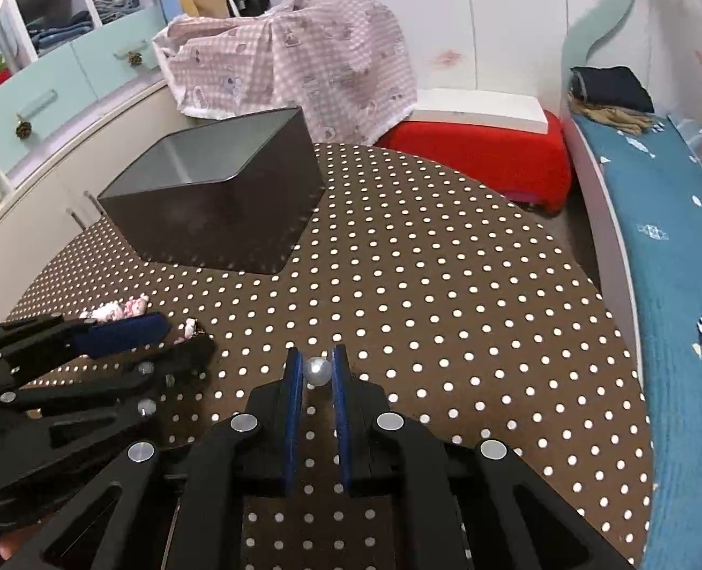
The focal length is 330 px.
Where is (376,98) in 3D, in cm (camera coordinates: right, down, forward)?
(10.4, -63.4, 100.9)

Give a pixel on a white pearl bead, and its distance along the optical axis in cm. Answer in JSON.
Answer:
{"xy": [319, 372], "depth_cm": 12.1}

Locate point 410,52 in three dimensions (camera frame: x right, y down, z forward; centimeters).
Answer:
(28.1, -97.8, 114.4)

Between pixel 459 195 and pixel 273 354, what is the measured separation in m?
0.156

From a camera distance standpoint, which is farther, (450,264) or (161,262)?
(161,262)

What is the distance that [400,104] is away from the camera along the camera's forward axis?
107.2 cm

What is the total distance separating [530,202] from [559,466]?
1.268m

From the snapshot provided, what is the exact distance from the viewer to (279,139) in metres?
0.174

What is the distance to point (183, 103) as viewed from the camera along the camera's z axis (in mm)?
803

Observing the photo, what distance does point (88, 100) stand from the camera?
0.635 meters

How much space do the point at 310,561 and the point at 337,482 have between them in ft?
0.115

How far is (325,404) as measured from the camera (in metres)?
0.137

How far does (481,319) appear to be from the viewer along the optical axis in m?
0.150

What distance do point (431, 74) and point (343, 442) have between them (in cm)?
150.4

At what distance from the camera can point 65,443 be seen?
0.213ft

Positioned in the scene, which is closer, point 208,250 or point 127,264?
point 208,250

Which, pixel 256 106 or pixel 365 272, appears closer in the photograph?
pixel 365 272

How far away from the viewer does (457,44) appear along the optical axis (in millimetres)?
1043
